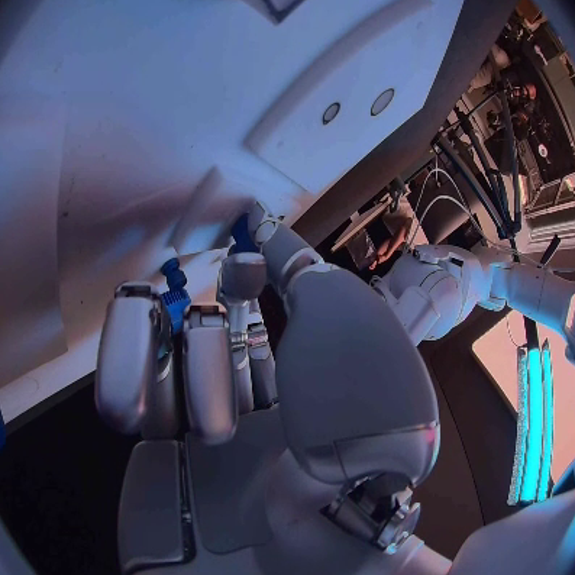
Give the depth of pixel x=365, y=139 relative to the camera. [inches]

Approximately 5.7 in.

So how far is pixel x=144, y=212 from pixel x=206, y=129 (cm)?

Around 4.0 cm.

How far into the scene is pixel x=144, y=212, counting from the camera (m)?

Pixel x=144, y=212 sits about 0.071 m away.

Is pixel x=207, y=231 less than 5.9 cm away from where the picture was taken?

no

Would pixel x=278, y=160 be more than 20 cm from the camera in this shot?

no

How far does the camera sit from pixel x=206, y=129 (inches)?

The depth is 2.5 in.

